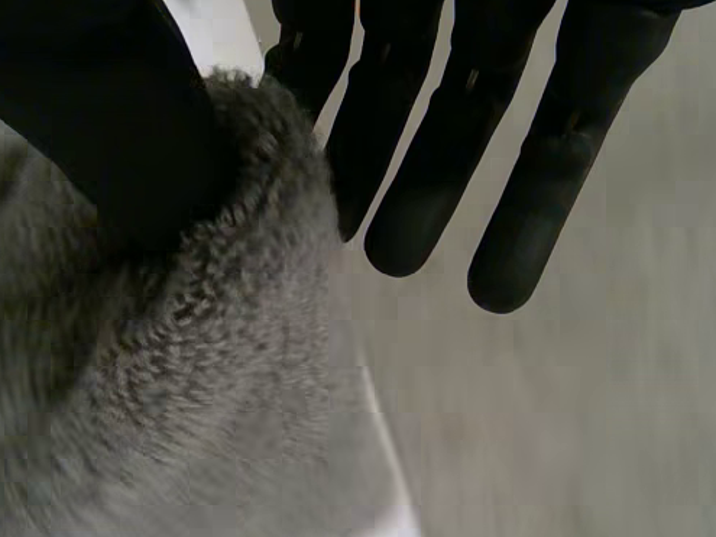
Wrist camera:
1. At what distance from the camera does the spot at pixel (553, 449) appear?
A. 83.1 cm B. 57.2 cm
B.
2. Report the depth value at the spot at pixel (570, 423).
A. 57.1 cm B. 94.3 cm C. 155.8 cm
A.
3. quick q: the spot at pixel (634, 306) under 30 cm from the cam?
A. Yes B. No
B.
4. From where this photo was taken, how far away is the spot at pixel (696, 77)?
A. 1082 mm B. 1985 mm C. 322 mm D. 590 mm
D.
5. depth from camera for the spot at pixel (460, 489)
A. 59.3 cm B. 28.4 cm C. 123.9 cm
A.
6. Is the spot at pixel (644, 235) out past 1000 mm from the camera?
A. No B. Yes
A.
